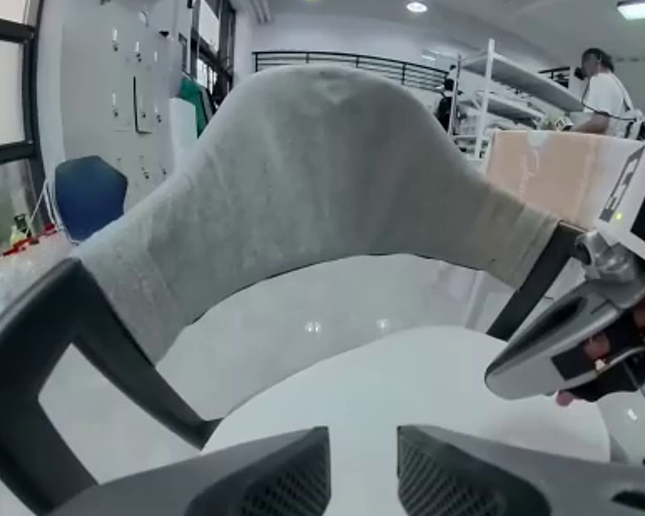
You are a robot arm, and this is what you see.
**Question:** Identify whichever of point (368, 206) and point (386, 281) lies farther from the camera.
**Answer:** That would be point (386, 281).

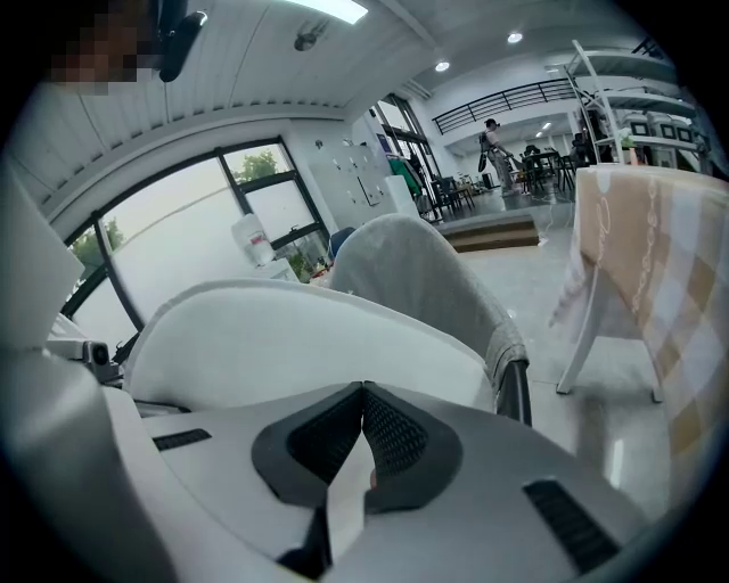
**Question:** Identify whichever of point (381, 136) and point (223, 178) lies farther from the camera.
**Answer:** That would be point (381, 136).

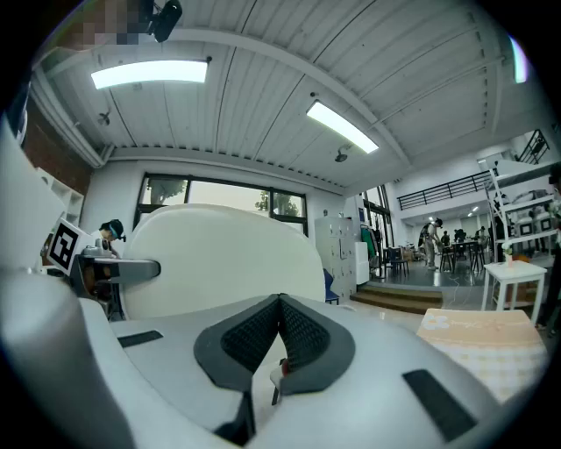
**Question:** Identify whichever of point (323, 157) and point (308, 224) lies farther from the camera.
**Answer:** That would be point (308, 224).

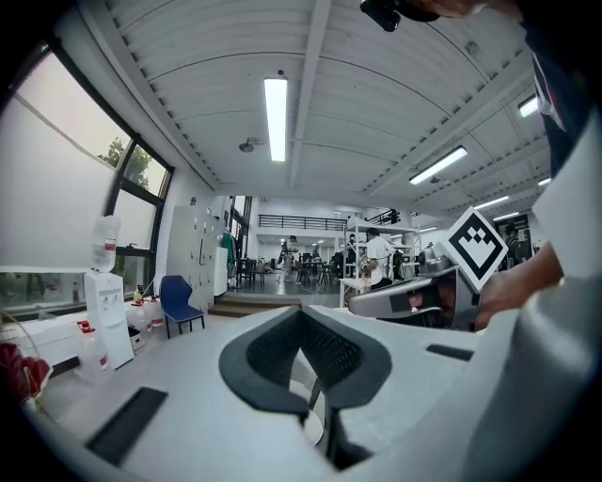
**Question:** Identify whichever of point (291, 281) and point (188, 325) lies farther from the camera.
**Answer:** That would be point (291, 281).

